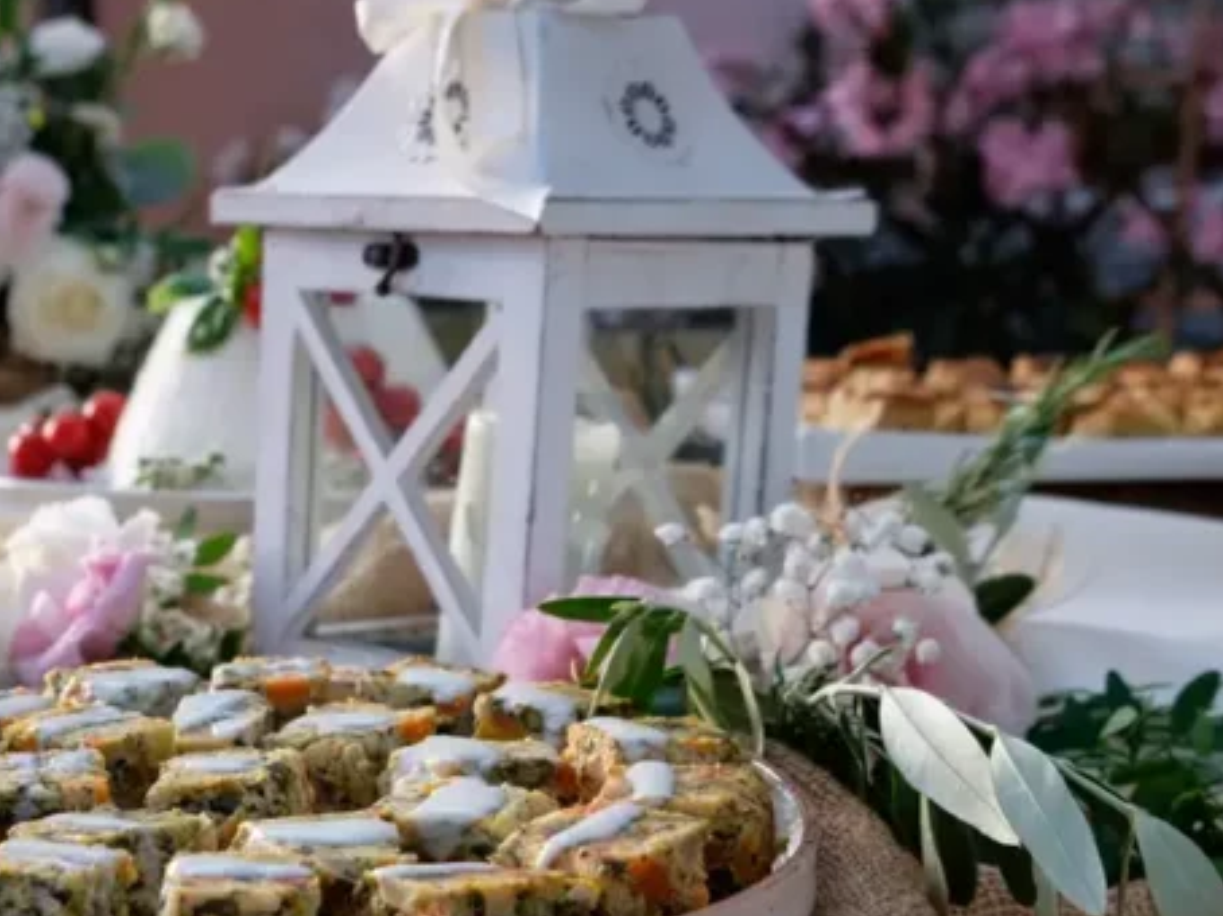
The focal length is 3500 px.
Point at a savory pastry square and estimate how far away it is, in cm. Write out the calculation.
Pixel: (483, 909)
Edges: (381, 909), (599, 909)
Span in pixels = 599 − 381 = 218 px
Physical span ≈ 6.2 cm
Distance = focal length × physical span / span in pixels = 3500 × 6.2 / 218 = 99.5 cm
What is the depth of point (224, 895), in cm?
98.8
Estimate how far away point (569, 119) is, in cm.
132.1
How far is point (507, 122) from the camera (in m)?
1.321
